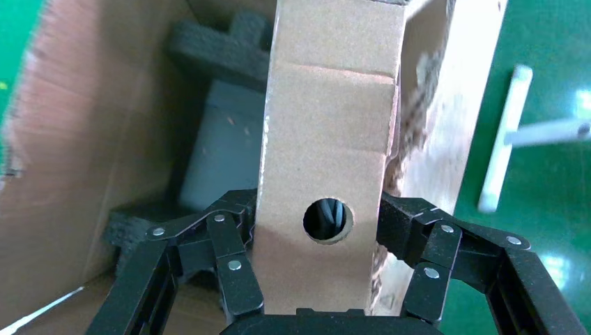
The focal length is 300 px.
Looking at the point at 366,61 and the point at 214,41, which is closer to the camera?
the point at 366,61

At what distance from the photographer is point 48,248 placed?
29.7 cm

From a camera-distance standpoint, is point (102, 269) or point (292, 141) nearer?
point (292, 141)

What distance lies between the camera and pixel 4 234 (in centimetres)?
25.1

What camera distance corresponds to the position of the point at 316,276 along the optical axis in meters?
0.128

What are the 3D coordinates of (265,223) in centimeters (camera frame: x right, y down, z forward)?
(-1.3, 2.2, 12.5)

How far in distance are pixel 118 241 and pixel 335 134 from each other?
35.4 centimetres

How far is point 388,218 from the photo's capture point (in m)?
0.129

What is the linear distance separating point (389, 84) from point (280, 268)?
8.6 cm

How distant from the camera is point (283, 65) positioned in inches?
4.62

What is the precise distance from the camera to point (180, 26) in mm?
381

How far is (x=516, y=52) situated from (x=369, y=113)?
0.501 m

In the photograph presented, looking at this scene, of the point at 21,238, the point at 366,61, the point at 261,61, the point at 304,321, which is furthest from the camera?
the point at 261,61

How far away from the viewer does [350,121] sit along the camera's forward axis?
0.396 ft

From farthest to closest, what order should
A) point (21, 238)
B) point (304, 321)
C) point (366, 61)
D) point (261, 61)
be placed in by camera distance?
point (261, 61) > point (21, 238) > point (366, 61) > point (304, 321)

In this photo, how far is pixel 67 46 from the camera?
0.859 feet

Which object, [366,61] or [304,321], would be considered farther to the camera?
[366,61]

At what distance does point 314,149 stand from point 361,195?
27mm

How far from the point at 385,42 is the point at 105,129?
1.067 feet

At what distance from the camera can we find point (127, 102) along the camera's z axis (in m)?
0.355

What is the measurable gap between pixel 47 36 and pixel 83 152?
4.45 inches

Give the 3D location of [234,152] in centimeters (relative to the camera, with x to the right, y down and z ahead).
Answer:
(-9.9, -2.9, 47.7)

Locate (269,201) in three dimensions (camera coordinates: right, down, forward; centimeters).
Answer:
(-1.1, 1.2, 12.3)
